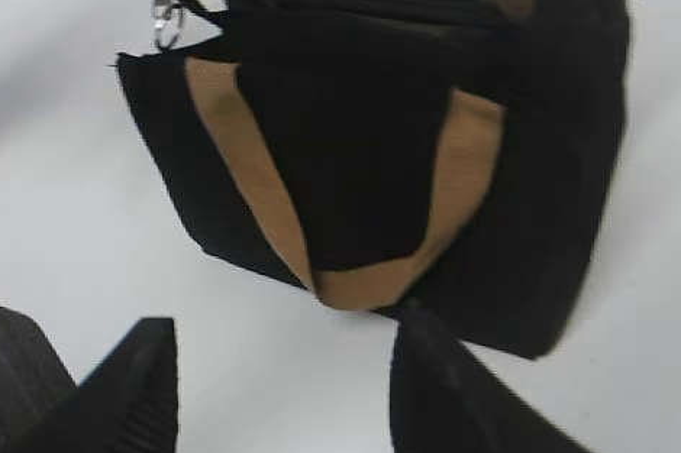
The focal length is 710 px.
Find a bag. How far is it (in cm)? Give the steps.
Location: (377, 142)
Edges: (146, 56), (610, 171)
Size in pixels = √((610 - 146)² + (171 - 56)²) = 478 px
Real size ≈ 23.2 cm
Depth = focal length × real size / size in pixels = 710 × 23.2 / 478 = 34.5 cm
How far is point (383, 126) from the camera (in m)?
0.34
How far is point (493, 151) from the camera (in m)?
0.32
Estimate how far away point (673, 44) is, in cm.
48.0
